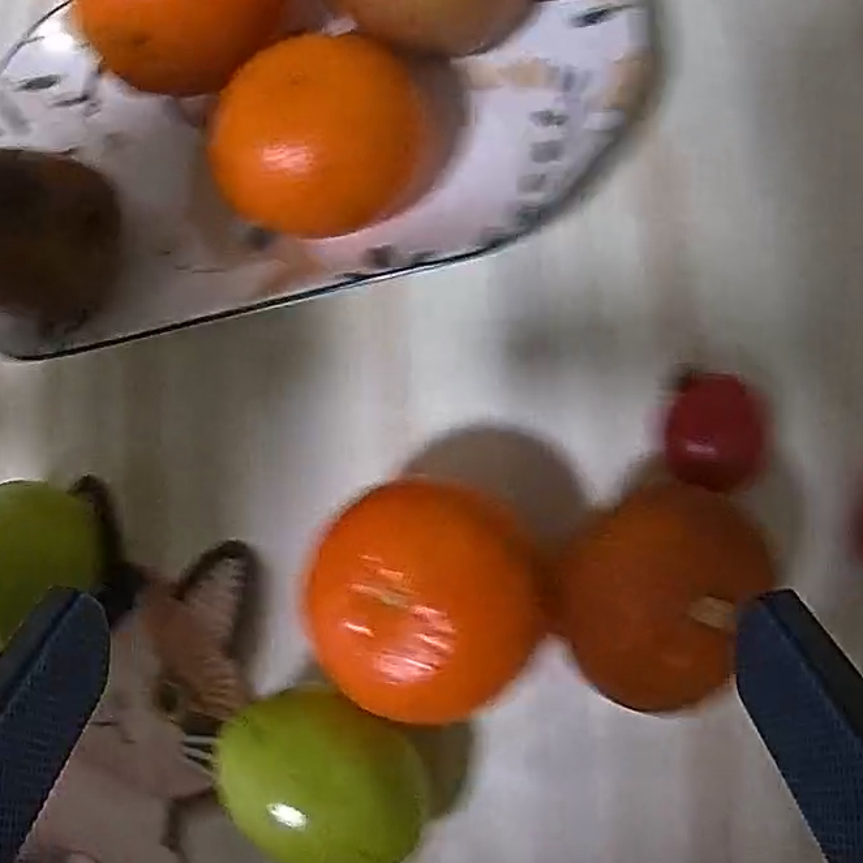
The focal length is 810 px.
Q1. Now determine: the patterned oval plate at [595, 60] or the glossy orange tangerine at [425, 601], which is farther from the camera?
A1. The patterned oval plate is more distant.

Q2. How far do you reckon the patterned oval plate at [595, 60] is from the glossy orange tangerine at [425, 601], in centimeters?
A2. It's about 16 centimeters.

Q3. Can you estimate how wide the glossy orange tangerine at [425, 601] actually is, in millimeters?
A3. The glossy orange tangerine at [425, 601]: about 60 millimeters.

